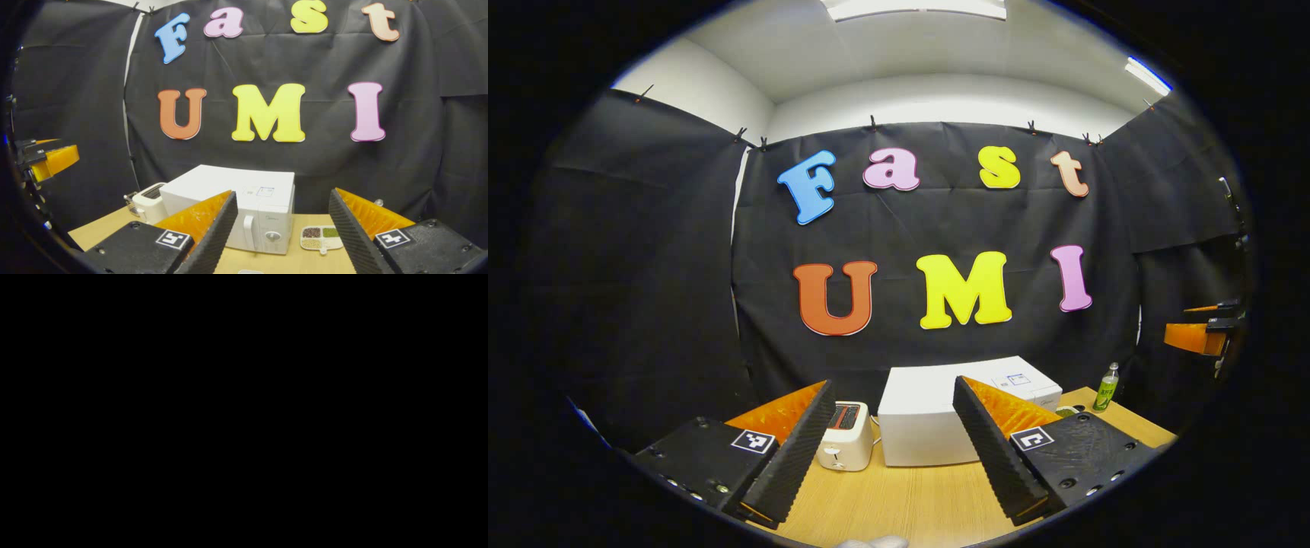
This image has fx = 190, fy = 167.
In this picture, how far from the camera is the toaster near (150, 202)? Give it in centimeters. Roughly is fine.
In camera coordinates, the toaster near (150, 202) has a depth of 58 cm.

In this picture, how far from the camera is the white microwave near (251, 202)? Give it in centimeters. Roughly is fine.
In camera coordinates, the white microwave near (251, 202) has a depth of 48 cm.

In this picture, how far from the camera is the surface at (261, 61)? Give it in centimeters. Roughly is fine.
In camera coordinates, the surface at (261, 61) has a depth of 87 cm.

